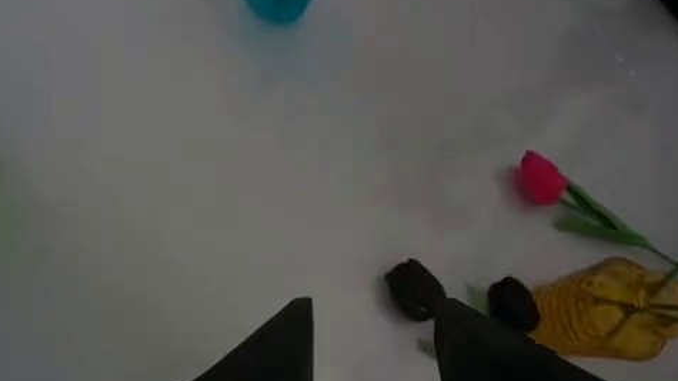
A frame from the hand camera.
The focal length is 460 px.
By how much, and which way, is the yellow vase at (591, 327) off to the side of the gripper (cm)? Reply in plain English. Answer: Probably 16.8 cm right.
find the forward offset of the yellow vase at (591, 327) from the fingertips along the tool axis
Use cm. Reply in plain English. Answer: Around 18.1 cm forward.
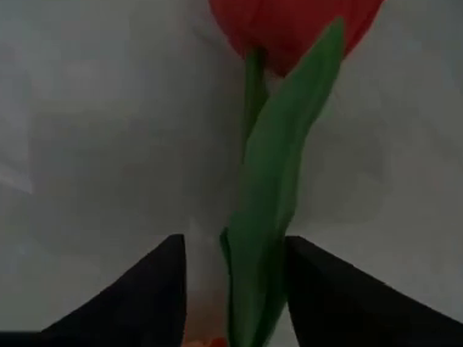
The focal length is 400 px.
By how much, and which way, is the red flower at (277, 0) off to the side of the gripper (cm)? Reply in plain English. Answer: Probably 0.5 cm right.
